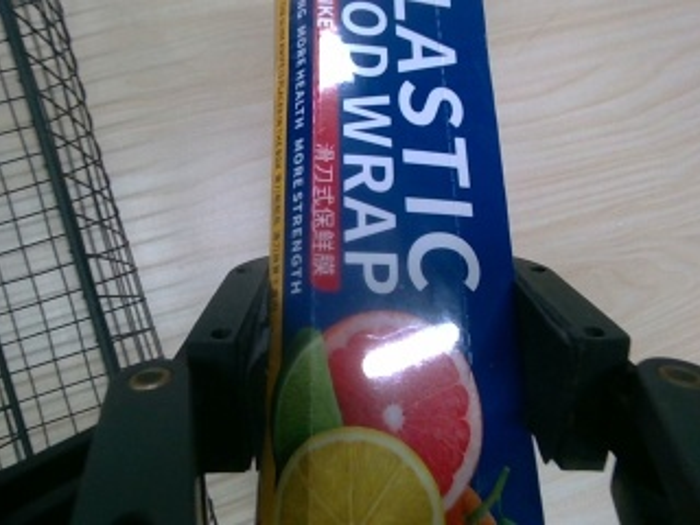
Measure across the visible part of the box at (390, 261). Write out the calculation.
True span ≈ 4.4 cm
Endpoints: (272, 261), (510, 261)
Apparent span = 510 - 272 = 238 px
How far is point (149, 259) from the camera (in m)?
0.248
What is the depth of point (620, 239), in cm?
28.5
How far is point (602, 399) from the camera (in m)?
0.072
